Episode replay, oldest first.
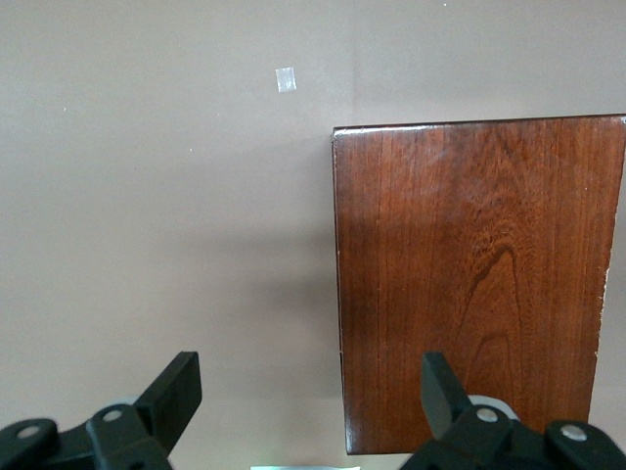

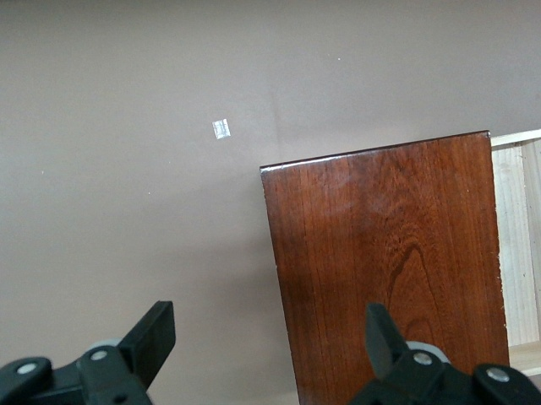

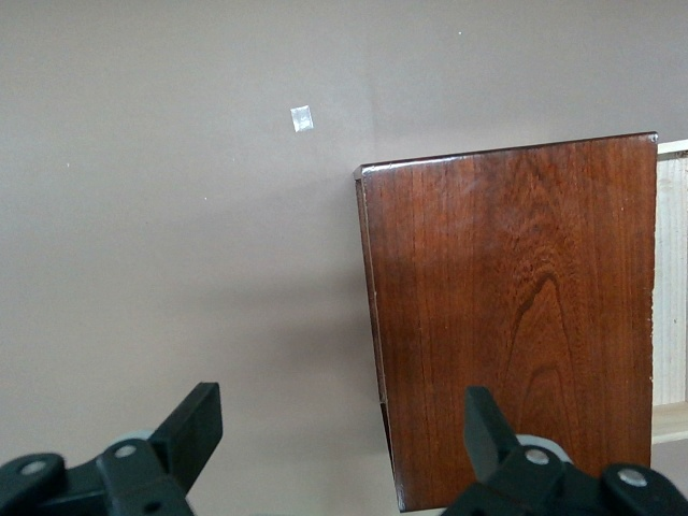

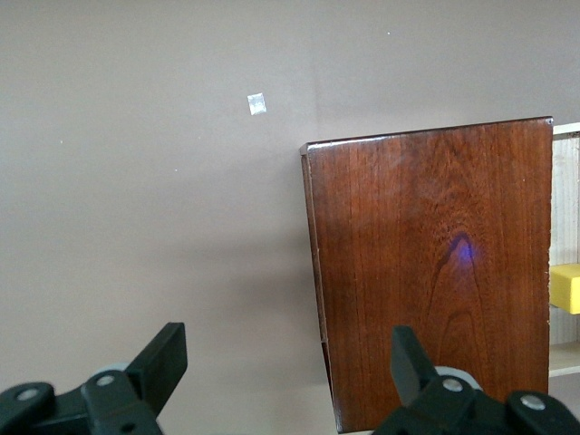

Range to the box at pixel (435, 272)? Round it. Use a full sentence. From the lens, the box at pixel (435, 272) is about 15 inches away.
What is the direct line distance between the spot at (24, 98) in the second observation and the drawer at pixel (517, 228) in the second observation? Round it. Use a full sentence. Taking depth into account, the spot at (24, 98) in the second observation and the drawer at pixel (517, 228) in the second observation are 31 inches apart.
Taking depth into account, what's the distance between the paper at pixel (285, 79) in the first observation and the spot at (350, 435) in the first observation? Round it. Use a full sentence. Going straight from the paper at pixel (285, 79) in the first observation to the spot at (350, 435) in the first observation covers 17 inches.
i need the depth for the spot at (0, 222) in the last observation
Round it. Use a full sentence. The spot at (0, 222) in the last observation is at a depth of 22 inches.
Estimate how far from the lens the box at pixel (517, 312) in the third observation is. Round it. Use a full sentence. Looking through the camera, the box at pixel (517, 312) in the third observation is about 15 inches away.
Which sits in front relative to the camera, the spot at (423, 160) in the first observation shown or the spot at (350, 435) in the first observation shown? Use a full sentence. Looking at the spot at (423, 160) in the first observation shown and the spot at (350, 435) in the first observation shown, the camera sits closer to the spot at (423, 160) in the first observation shown.
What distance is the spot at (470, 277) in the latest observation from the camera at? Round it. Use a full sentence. The estimated depth of the spot at (470, 277) in the latest observation from the camera is 15 inches.
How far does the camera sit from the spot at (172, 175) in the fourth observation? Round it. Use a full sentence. The spot at (172, 175) in the fourth observation appears at a camera distance of 22 inches.
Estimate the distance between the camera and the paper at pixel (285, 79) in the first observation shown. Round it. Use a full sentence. Relative to the camera, the paper at pixel (285, 79) in the first observation shown sits at a depth of 20 inches.
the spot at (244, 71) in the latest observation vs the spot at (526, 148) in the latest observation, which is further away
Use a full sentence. Out of the spot at (244, 71) in the latest observation and the spot at (526, 148) in the latest observation, the one further from the camera is the spot at (244, 71) in the latest observation.
